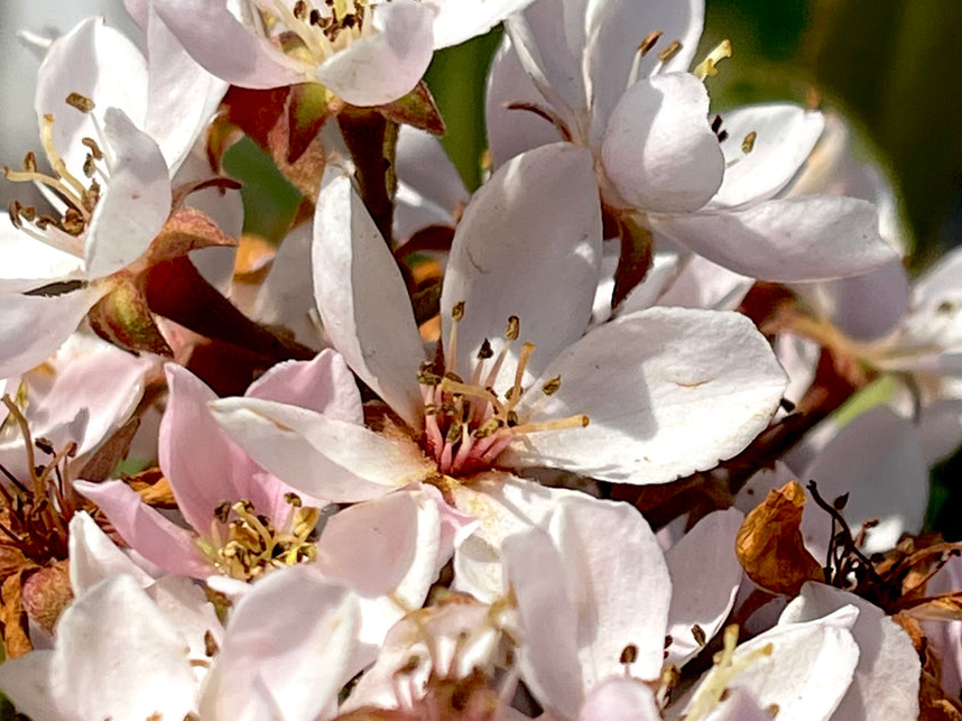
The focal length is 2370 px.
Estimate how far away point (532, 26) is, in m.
0.103
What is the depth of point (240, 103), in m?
0.104
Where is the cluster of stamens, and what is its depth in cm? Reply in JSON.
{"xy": [478, 403], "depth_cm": 10.3}
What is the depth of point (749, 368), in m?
0.096
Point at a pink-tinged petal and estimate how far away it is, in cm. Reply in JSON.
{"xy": [656, 396], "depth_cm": 9.8}
